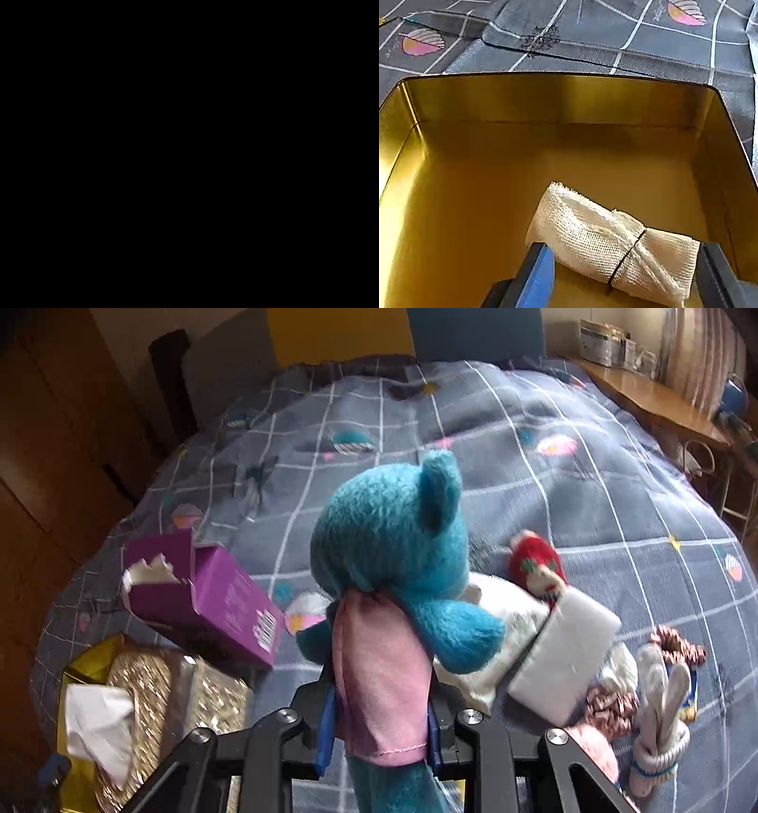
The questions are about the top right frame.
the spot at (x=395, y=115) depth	11.1 inches
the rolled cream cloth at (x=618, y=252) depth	7.9 inches
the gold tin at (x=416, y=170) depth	11.1 inches
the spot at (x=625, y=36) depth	16.6 inches
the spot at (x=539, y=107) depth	11.9 inches
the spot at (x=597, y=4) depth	17.8 inches
